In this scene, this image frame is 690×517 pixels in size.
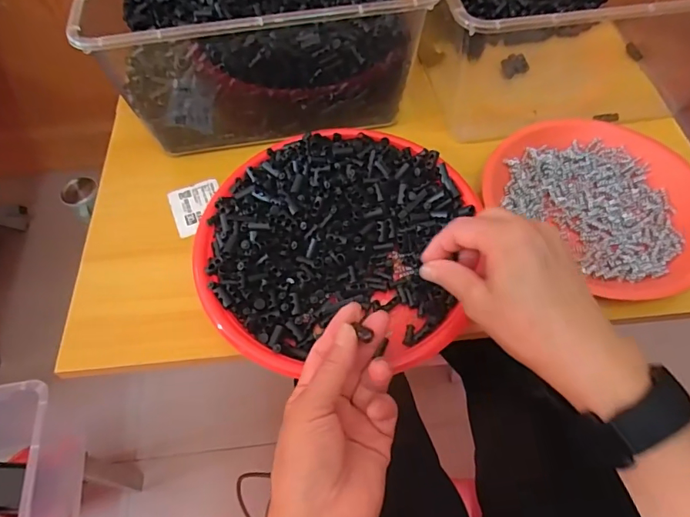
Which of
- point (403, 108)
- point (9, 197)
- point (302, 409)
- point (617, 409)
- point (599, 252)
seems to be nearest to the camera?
point (617, 409)

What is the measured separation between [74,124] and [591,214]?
3.711ft

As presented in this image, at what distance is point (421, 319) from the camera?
38.3cm

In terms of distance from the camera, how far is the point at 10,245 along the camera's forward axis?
3.543ft

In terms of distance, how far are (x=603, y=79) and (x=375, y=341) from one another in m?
0.436

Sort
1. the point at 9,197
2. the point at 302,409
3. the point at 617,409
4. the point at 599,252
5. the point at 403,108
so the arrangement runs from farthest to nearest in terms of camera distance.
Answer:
the point at 9,197 > the point at 403,108 > the point at 599,252 > the point at 302,409 > the point at 617,409

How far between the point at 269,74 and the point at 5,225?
957 millimetres

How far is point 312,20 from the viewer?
37.8cm

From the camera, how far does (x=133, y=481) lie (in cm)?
79.7

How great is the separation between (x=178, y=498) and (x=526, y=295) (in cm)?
78.0

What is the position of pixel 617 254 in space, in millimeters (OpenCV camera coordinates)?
(234, -4, 411)

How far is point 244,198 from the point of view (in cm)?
41.8

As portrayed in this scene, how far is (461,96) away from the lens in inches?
20.98

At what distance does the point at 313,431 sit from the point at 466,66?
45.8 centimetres

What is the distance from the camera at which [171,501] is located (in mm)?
815

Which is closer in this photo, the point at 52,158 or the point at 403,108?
the point at 403,108

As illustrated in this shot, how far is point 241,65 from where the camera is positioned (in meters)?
0.413

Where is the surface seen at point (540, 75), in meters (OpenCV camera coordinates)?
(0.220, -0.205, 0.538)

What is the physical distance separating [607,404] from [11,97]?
48.76 inches

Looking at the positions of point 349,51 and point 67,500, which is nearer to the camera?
point 349,51

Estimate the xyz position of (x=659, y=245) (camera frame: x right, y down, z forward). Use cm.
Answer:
(27.0, -1.1, 41.1)

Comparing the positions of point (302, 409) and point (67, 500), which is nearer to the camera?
point (302, 409)

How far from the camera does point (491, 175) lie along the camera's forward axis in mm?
439
